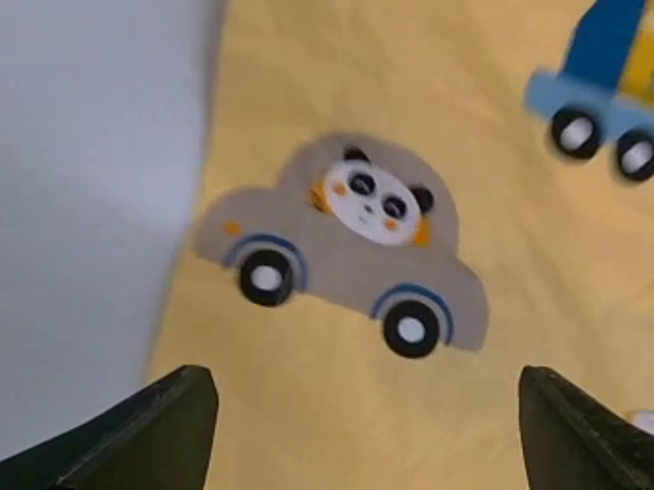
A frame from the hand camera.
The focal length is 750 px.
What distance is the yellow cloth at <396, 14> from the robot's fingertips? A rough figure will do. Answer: roughly 0.12 m
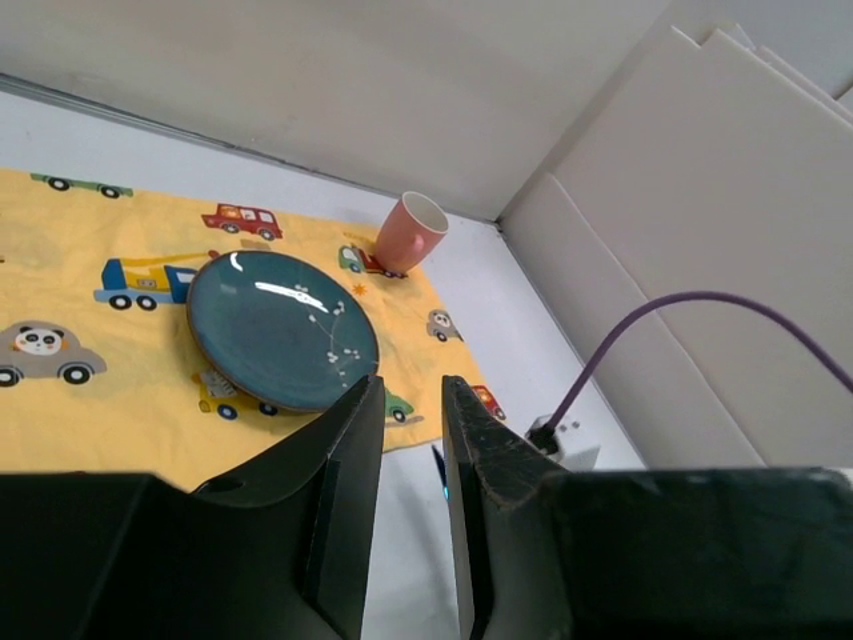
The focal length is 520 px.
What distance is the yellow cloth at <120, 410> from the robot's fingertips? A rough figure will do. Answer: roughly 0.37 m
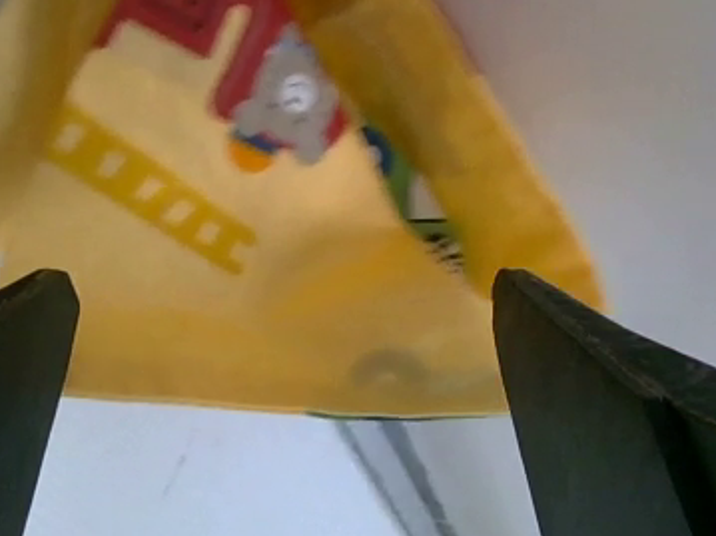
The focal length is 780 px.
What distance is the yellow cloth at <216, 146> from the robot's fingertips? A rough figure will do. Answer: roughly 0.05 m
